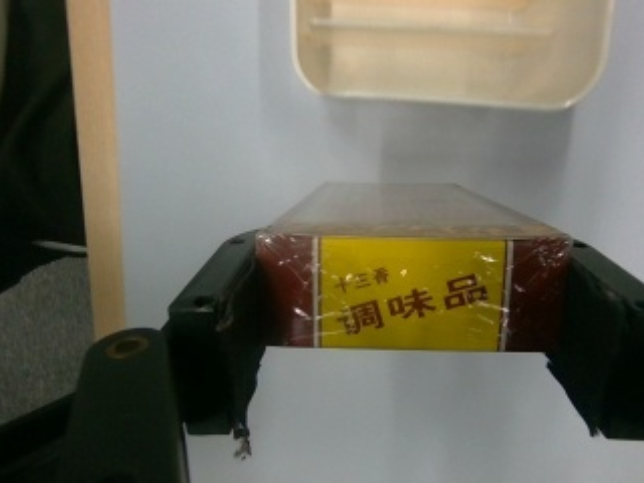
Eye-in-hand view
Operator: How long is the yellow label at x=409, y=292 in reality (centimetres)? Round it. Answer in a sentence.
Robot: The span of the yellow label at x=409, y=292 along its longest direction is 3 centimeters.
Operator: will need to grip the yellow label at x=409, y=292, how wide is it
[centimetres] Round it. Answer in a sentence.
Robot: To grasp the yellow label at x=409, y=292, the gripper must open about 2 centimeters.
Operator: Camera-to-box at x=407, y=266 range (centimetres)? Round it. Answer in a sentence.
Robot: The box at x=407, y=266 has a depth from the camera of 7 centimeters.
